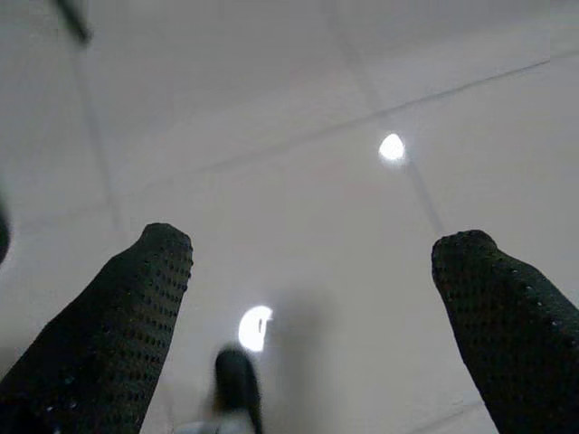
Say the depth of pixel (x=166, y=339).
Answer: 8 centimeters
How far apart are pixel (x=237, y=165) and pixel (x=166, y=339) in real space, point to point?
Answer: 65 centimeters
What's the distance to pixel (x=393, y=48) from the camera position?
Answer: 84 centimeters
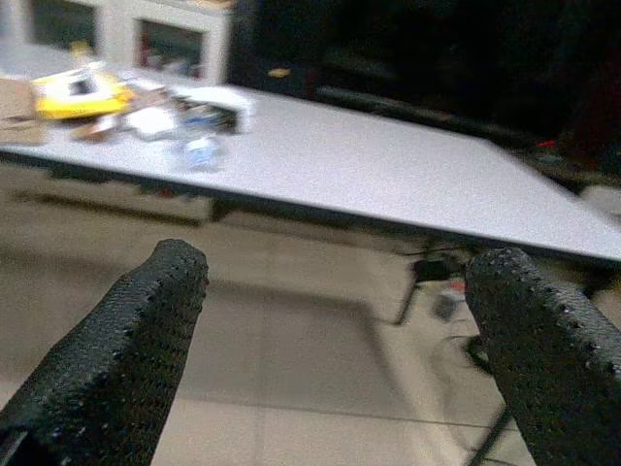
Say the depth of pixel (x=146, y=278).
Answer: 8 centimeters
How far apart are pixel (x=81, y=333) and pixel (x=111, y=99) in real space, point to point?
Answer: 62 centimeters
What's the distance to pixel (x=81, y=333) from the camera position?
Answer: 7 centimeters
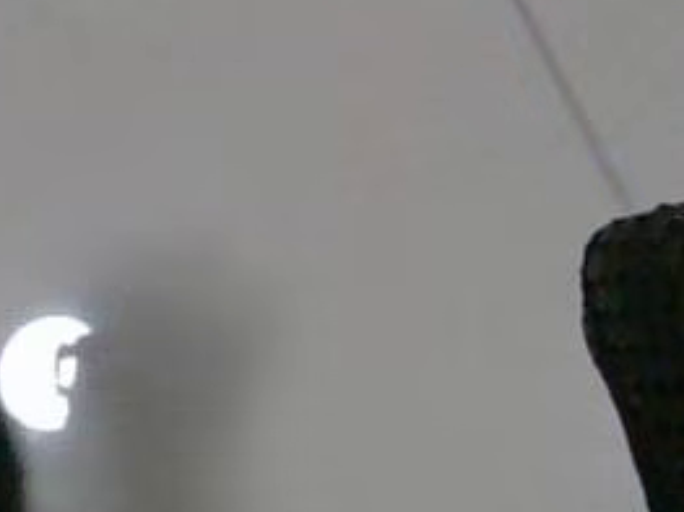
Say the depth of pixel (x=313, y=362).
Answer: 66 centimeters
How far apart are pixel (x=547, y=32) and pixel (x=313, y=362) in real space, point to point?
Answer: 27 centimeters
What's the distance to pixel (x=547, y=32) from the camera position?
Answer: 71 centimeters
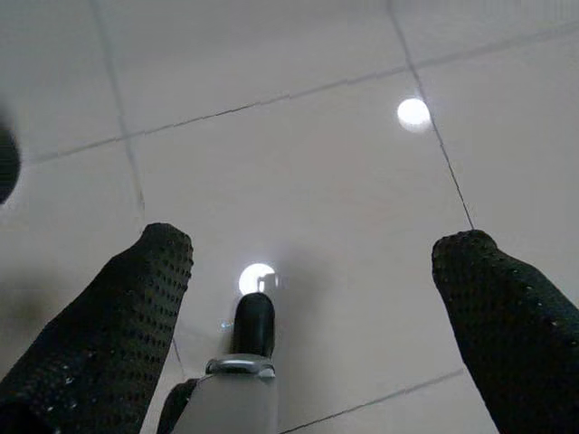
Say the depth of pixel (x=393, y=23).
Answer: 73 centimeters
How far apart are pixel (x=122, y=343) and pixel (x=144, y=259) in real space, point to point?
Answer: 2 centimeters
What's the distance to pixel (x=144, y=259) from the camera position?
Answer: 8 centimeters
